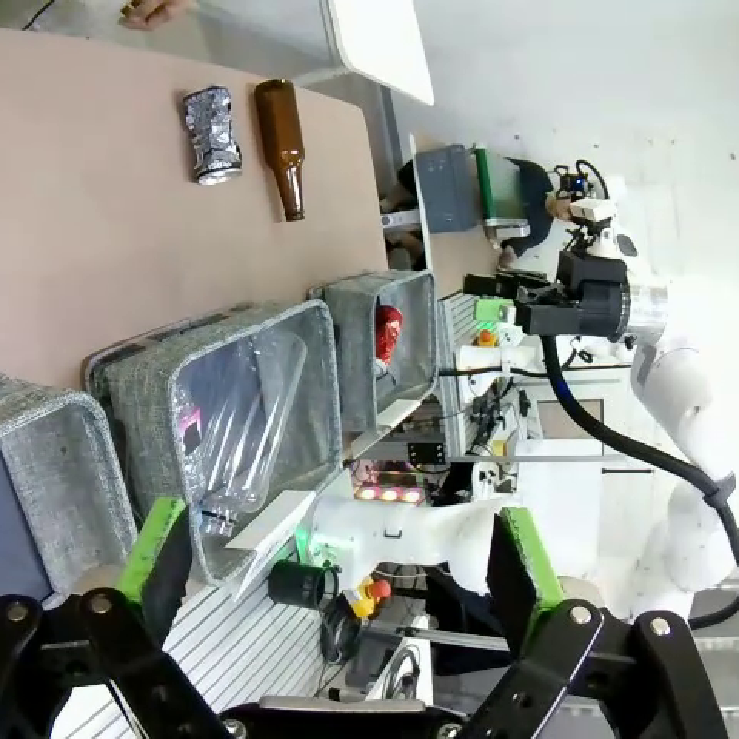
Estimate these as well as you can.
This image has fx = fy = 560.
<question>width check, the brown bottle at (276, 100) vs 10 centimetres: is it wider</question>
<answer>Nope</answer>
